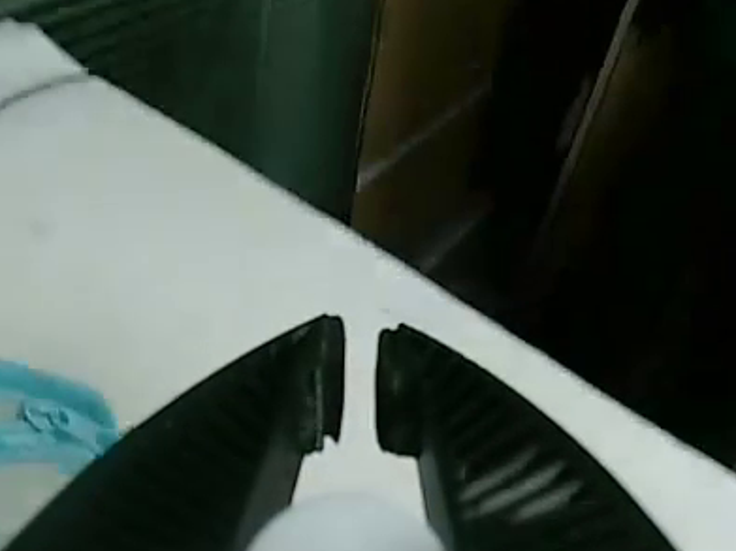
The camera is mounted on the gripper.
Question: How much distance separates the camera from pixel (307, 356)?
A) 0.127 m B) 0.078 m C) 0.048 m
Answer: A

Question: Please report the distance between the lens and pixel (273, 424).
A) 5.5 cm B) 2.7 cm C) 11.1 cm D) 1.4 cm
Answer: C

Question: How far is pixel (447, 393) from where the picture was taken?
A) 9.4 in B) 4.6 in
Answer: B

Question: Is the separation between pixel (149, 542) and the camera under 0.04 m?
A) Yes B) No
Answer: B

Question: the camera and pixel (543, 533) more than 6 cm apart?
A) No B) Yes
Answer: B

